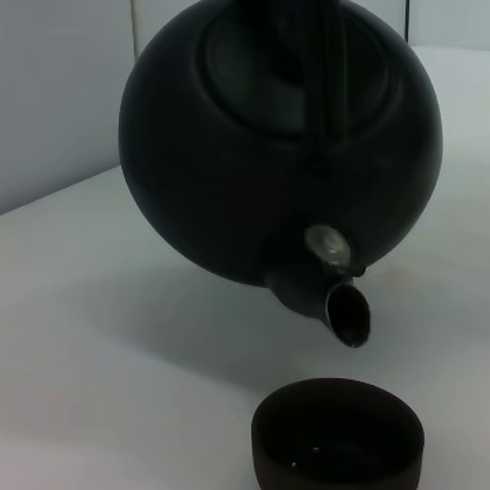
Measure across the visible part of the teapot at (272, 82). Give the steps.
True span ≈ 10.9 cm
Edges: (166, 26), (439, 171)
Span in the image = √((439 − 166)² + (171 − 26)²) = 309 px
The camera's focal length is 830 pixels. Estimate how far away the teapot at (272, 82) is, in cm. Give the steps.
Distance from the camera = focal length × true span / span in the image = 830 × 10.9 / 309 = 29.3 cm
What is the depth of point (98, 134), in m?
0.55
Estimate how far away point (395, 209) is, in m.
0.28
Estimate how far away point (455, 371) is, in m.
0.33
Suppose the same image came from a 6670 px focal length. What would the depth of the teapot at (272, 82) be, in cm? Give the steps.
Distance from the camera = focal length × true span / span in the image = 6670 × 10.9 / 309 = 235.3 cm
